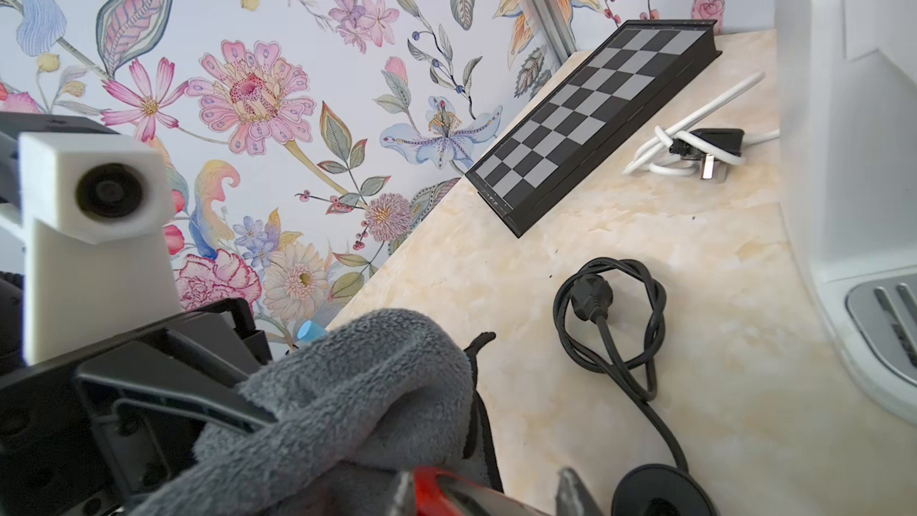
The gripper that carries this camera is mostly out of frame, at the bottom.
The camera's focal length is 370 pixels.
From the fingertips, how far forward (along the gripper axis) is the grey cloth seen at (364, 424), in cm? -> Looks like 1.5 centimetres.
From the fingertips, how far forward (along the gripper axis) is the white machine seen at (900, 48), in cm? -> Looks like 10.1 centimetres.
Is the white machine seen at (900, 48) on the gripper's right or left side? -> I'm going with right.
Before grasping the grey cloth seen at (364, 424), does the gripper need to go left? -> Yes
